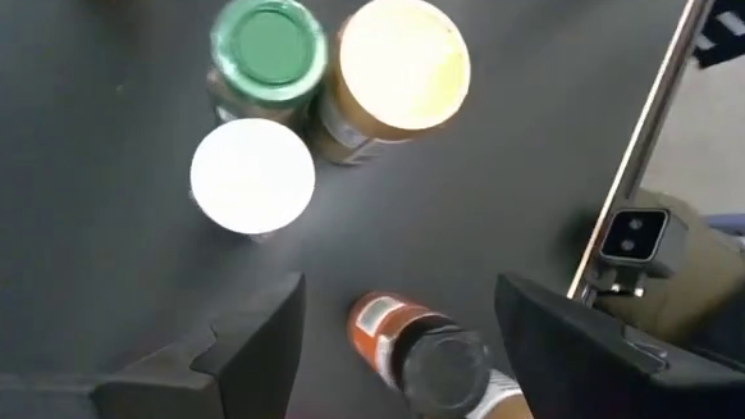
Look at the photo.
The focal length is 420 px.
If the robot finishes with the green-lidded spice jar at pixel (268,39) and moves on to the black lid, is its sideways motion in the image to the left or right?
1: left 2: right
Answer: 2
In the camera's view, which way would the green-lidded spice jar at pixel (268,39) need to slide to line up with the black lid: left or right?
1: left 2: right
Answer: 2
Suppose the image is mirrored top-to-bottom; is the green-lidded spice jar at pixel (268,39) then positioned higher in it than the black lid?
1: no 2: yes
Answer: 1
